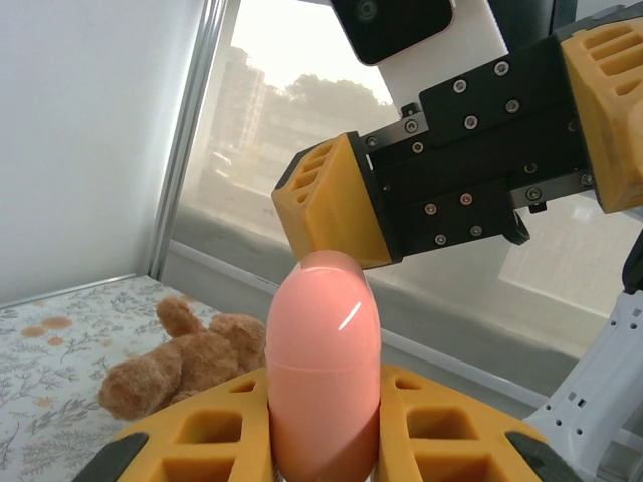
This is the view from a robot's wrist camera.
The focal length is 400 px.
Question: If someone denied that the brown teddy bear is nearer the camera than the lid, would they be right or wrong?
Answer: right

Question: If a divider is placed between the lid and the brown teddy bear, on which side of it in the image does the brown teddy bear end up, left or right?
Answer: left

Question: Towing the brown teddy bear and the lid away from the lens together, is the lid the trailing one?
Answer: yes

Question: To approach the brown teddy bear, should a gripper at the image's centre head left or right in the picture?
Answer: left

